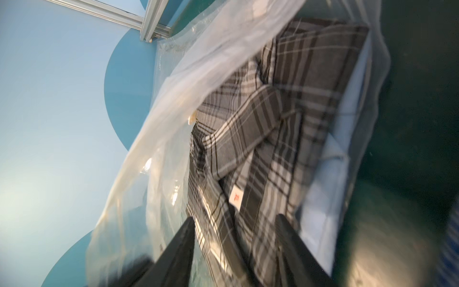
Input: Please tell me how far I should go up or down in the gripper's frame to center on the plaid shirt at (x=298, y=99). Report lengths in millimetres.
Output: 60 up
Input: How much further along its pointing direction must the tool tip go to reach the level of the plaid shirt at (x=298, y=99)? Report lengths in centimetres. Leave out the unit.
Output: 5.6
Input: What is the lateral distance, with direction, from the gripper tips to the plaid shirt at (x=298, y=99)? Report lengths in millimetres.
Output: 51 to the right
